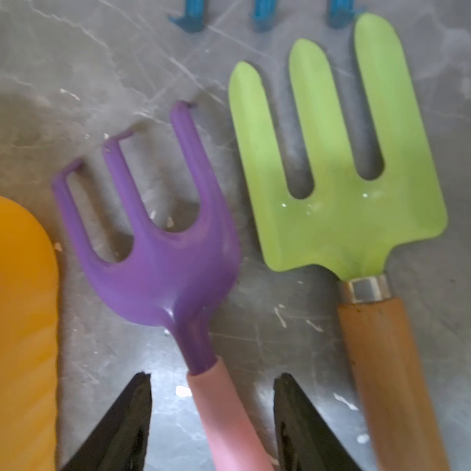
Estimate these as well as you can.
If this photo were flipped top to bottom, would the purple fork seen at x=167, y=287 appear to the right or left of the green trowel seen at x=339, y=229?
Left
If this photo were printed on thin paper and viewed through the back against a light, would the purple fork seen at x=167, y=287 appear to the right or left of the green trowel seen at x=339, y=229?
Right
